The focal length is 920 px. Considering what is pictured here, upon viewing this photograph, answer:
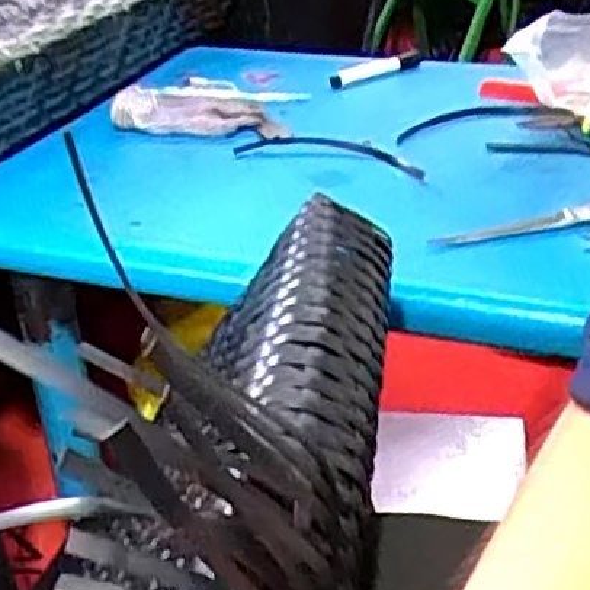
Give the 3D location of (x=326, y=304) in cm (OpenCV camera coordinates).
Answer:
(1.7, 0.5, 49.7)

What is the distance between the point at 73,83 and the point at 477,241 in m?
0.553

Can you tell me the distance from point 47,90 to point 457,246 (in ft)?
1.695

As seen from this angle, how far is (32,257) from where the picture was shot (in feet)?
2.811

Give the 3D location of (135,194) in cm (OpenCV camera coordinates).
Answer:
(-15.3, -9.6, 90.2)

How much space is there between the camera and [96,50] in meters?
1.123

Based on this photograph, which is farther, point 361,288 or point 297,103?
point 297,103

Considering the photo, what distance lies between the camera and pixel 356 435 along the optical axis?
0.426m

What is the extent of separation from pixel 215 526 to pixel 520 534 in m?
0.102

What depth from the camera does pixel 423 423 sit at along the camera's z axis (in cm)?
141.4

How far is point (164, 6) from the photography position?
122.6 centimetres

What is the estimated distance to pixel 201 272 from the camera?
0.789m

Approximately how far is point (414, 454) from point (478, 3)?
170.6cm

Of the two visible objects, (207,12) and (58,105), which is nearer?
(58,105)

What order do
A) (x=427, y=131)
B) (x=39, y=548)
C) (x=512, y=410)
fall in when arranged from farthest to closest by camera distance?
1. (x=512, y=410)
2. (x=39, y=548)
3. (x=427, y=131)

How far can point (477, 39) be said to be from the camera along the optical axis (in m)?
2.719

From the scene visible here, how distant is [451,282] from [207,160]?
0.376 metres

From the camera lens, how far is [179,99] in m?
1.125

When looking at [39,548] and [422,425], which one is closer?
[39,548]

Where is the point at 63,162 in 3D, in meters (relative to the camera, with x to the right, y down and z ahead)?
(-0.255, -0.145, 1.039)

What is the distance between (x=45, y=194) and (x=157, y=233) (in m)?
0.203

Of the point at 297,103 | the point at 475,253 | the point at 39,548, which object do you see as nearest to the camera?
the point at 475,253

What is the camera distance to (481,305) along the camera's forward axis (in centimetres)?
69.7
